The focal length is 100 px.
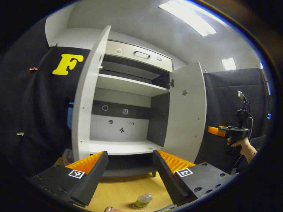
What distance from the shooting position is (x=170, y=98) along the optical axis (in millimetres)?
613

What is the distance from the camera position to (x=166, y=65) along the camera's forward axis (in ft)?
2.078

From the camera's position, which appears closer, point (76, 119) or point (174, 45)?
point (76, 119)

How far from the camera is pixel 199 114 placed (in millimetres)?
399

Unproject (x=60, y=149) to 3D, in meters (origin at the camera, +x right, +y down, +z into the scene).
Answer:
(-0.792, 0.507, 0.583)

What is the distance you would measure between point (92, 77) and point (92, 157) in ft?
0.866

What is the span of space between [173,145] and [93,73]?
23.09 inches

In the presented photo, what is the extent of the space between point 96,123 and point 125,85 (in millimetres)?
386

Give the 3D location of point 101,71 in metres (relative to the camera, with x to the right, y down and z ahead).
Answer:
(-0.326, -0.329, 0.686)

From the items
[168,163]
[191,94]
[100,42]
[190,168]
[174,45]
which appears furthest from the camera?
[174,45]

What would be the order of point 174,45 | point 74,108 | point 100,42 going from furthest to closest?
point 174,45
point 100,42
point 74,108

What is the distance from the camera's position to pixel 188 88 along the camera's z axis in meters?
0.484

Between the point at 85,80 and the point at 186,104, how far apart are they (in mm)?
491

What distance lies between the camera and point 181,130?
19.25 inches

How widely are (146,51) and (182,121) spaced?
1.893 ft

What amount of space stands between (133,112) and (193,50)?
6.950ft

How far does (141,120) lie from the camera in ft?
2.680

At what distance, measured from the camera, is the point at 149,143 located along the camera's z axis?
2.277 ft

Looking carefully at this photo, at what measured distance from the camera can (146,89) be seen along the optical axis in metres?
0.664

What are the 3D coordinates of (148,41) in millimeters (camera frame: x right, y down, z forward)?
(202, -1529, 1547)

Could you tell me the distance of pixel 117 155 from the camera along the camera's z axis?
0.750 meters

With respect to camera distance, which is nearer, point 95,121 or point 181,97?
point 181,97

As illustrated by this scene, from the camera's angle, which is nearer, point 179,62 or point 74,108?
point 74,108
